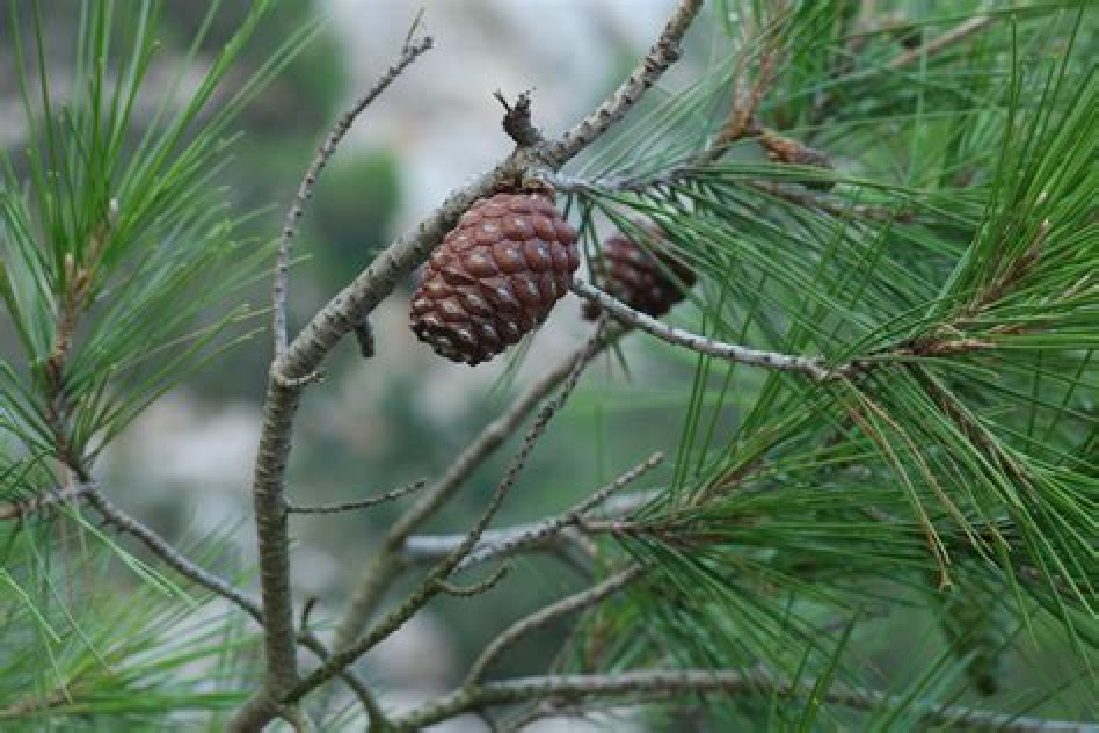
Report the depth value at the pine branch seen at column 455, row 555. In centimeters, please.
about 98.5 centimeters
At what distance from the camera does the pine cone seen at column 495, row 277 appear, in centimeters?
about 88.8 centimeters
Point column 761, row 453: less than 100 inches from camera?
yep
